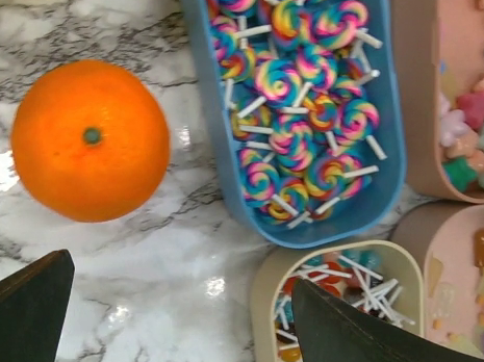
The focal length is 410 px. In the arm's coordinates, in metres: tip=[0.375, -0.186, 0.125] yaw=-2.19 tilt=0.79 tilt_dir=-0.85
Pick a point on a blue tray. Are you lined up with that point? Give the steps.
Blue tray: pixel (356, 213)
Where the gripper would land if lowered vertically: (145, 250)
Error right in the picture ≈ 0.126 m
Error up in the picture ≈ 0.023 m
Picture right, in the arm's axes = (cos(yaw), sin(yaw)) = (cos(-2.19), sin(-2.19)) = (-0.580, -0.814)
Picture up, in the arm's axes = (-sin(yaw), cos(yaw)) = (0.814, -0.580)
Move = error right * picture right + error up * picture up = 0.126 * (-0.580, -0.814) + 0.023 * (0.814, -0.580) = (-0.054, -0.116) m
Target = tip + move = (0.375, -0.186) + (-0.054, -0.116) = (0.321, -0.302) m
Distance to move = sqrt((-0.054)^2 + (-0.116)^2) = 0.128 m
Lined up (within 0.02 m)? 0.128 >= 0.02, so no
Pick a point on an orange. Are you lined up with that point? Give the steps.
Orange: pixel (91, 148)
Where the gripper would land if lowered vertically: (145, 250)
Error right in the picture ≈ -0.030 m
Error up in the picture ≈ 0.054 m
Picture right, in the arm's axes = (cos(yaw), sin(yaw)) = (cos(-2.19), sin(-2.19)) = (-0.580, -0.814)
Picture up, in the arm's axes = (-sin(yaw), cos(yaw)) = (0.814, -0.580)
Move = error right * picture right + error up * picture up = -0.030 * (-0.580, -0.814) + 0.054 * (0.814, -0.580) = (0.061, -0.007) m
Target = tip + move = (0.375, -0.186) + (0.061, -0.007) = (0.436, -0.193) m
Distance to move = sqrt(0.061^2 + (-0.007)^2) = 0.061 m
Lined up (within 0.02 m)? 0.061 >= 0.02, so no
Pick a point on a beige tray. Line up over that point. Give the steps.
Beige tray: pixel (401, 265)
Where the gripper would land if lowered vertically: (145, 250)
Error right in the picture ≈ 0.155 m
Error up in the picture ≈ -0.010 m
Picture right, in the arm's axes = (cos(yaw), sin(yaw)) = (cos(-2.19), sin(-2.19)) = (-0.580, -0.814)
Picture up, in the arm's axes = (-sin(yaw), cos(yaw)) = (0.814, -0.580)
Move = error right * picture right + error up * picture up = 0.155 * (-0.580, -0.814) + (-0.010) * (0.814, -0.580) = (-0.098, -0.120) m
Target = tip + move = (0.375, -0.186) + (-0.098, -0.120) = (0.277, -0.306) m
Distance to move = sqrt((-0.098)^2 + (-0.120)^2) = 0.155 m
Lined up already (within 0.02 m)? 0.155 >= 0.02, so no
